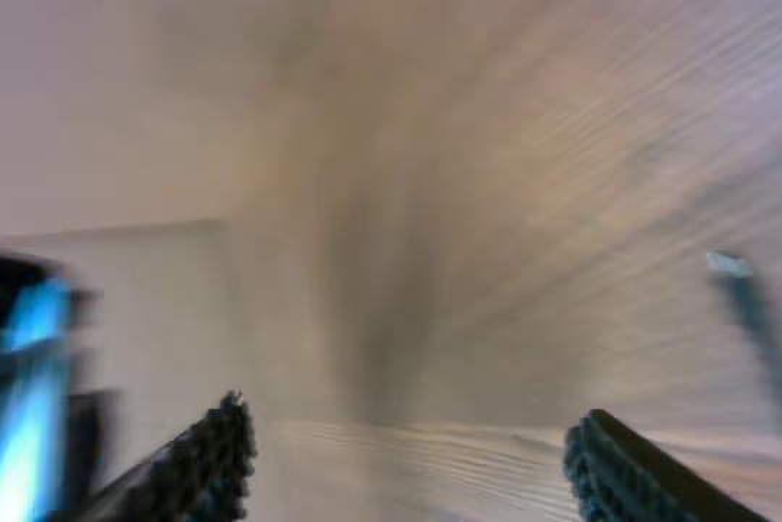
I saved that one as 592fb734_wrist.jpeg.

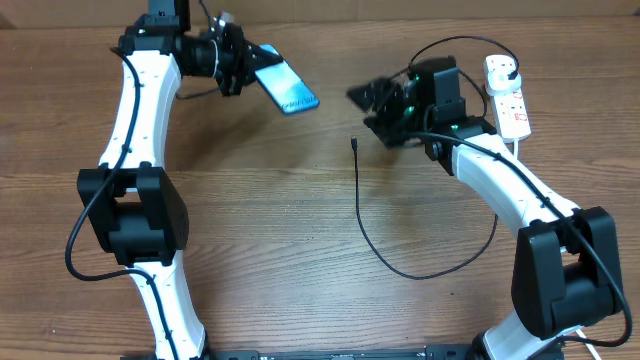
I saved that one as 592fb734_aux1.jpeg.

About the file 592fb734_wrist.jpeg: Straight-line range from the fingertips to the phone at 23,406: 160 millimetres.
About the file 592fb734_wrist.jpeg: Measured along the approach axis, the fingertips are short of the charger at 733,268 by 89 millimetres.
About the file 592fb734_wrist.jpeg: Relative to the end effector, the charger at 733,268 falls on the right.
